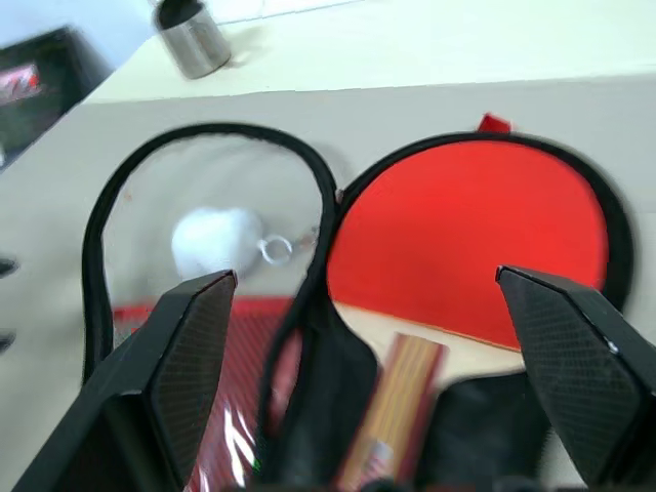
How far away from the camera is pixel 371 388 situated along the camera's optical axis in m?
0.203

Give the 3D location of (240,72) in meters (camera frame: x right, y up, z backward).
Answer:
(-0.101, 0.213, -0.493)

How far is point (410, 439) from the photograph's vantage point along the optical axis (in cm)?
18.4

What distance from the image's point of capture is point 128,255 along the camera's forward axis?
320 millimetres

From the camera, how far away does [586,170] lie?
24.0 cm

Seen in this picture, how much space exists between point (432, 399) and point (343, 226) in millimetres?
120

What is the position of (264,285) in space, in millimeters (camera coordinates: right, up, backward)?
(-38, -26, -267)

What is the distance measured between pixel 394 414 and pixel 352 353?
3.9 cm

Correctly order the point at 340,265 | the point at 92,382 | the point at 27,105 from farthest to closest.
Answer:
1. the point at 27,105
2. the point at 340,265
3. the point at 92,382

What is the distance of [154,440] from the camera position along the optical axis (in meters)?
0.062

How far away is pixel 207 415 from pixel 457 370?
151 mm

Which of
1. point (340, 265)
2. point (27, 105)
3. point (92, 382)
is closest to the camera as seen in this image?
point (92, 382)

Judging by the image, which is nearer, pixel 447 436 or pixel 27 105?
pixel 447 436

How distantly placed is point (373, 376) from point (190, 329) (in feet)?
0.495

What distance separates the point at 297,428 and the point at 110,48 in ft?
2.778

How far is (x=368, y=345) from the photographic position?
21.8 cm

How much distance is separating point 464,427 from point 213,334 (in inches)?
5.66

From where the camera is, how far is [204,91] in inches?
19.21

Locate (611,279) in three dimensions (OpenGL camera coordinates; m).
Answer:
(0.144, -0.017, -0.201)

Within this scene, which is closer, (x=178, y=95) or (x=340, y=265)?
(x=340, y=265)

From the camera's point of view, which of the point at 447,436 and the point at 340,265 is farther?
the point at 340,265

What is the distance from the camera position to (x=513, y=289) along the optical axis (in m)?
0.099

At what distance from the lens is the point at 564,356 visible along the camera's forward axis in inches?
3.00
